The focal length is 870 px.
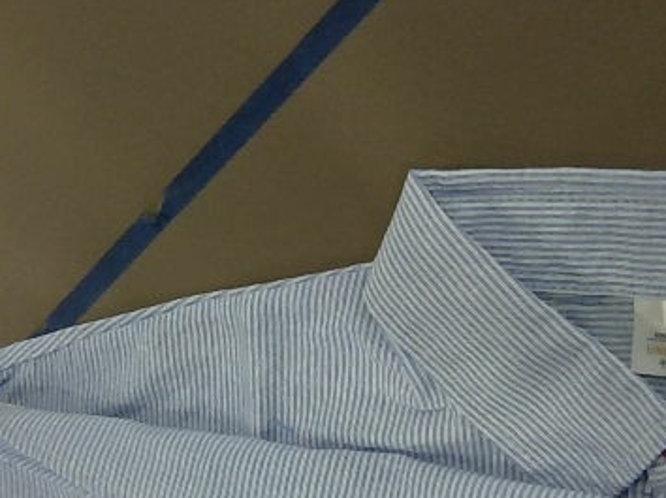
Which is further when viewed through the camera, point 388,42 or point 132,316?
point 132,316

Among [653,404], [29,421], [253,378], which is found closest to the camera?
[653,404]

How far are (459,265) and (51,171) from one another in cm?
16.0

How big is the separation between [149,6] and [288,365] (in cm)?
13.1

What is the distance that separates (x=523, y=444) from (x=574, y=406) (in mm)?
20

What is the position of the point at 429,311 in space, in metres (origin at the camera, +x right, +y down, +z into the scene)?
(0.031, 0.020, 0.273)

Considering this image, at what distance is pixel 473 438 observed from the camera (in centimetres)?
27.3

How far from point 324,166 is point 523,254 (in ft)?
0.233

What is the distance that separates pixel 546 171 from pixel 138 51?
146mm

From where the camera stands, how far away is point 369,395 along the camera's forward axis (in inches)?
11.23

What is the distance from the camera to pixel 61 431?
32.5 cm

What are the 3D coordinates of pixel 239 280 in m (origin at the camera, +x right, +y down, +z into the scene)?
(-0.033, 0.011, 0.306)

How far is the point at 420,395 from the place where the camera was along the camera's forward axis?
0.278m

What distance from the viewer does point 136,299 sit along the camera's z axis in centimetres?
32.4

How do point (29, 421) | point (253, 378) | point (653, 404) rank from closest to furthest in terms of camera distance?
point (653, 404)
point (253, 378)
point (29, 421)

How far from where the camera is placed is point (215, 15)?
29.2 centimetres

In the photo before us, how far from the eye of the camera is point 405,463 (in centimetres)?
28.4

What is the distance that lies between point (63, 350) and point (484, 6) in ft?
0.646

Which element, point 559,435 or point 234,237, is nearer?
point 559,435

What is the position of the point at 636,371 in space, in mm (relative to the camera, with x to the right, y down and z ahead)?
(92, 37, 260)

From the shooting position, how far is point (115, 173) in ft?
1.040

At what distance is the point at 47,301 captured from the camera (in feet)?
1.115
